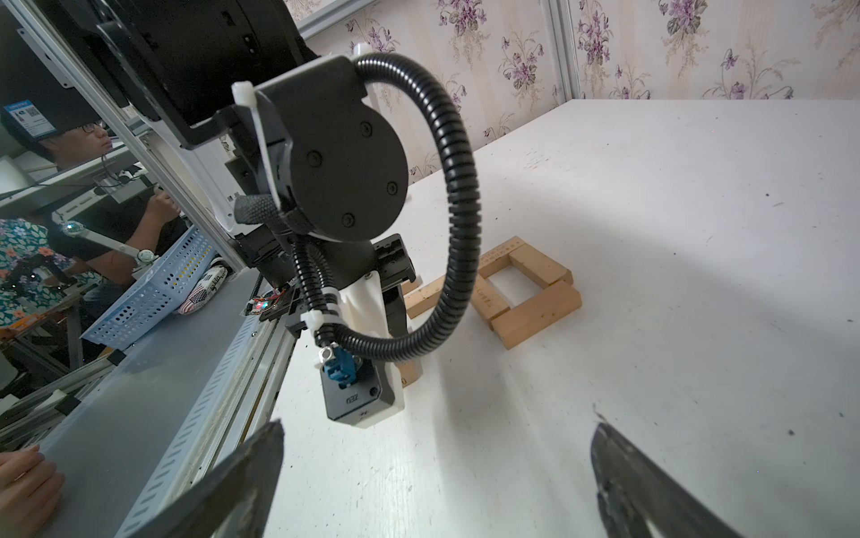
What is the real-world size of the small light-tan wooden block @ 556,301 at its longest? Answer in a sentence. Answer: Measured end to end, the small light-tan wooden block @ 556,301 is approximately 8 cm.
